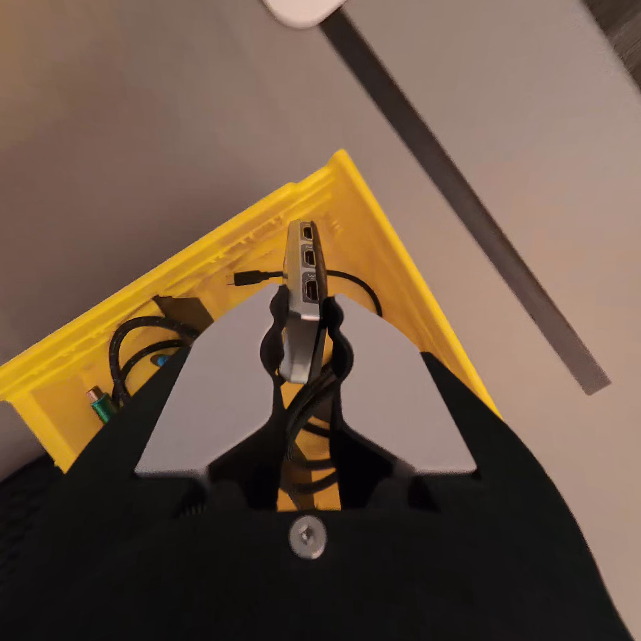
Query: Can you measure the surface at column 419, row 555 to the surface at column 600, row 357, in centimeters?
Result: The Euclidean distance from the surface at column 419, row 555 to the surface at column 600, row 357 measures 35.3 centimeters.
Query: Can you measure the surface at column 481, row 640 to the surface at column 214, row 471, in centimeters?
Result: The Euclidean distance from the surface at column 481, row 640 to the surface at column 214, row 471 measures 4.8 centimeters.
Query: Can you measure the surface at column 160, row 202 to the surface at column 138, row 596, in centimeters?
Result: The Euclidean distance from the surface at column 160, row 202 to the surface at column 138, row 596 measures 28.8 centimeters.
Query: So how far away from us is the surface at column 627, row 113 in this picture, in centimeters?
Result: Measured from the camera, the surface at column 627, row 113 is 27.7 centimeters away.
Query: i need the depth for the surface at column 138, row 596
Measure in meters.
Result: The camera sees the surface at column 138, row 596 at a depth of 0.045 meters.
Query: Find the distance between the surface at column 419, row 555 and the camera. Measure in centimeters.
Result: The surface at column 419, row 555 lies at roughly 4.9 centimeters from the camera.
